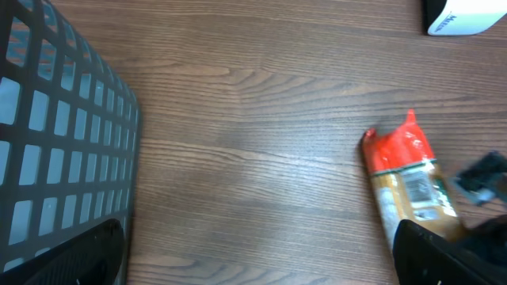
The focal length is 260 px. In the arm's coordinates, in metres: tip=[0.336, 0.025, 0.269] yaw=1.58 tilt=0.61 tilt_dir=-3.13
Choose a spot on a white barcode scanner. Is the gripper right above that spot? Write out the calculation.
White barcode scanner: at (456, 17)
Spot straight below the gripper: (253, 196)
Offset right in the image ~ 0.278 m
Offset up in the image ~ 0.249 m
Image right, in the arm's axes = (cos(yaw), sin(yaw)) = (cos(1.58), sin(1.58)) = (-0.009, 1.000)
Image up, in the arm's axes = (-sin(yaw), cos(yaw)) = (-1.000, -0.009)
Move = offset right * image right + offset up * image up = 0.278 * (-0.009, 1.000) + 0.249 * (-1.000, -0.009) = (-0.252, 0.276) m
Target = tip + move = (0.336, 0.025) + (-0.252, 0.276) = (0.084, 0.301) m
Distance to move = sqrt((-0.252)**2 + 0.276**2) = 0.374 m
Lined up (within 0.02 m)? 0.374 >= 0.02, so no
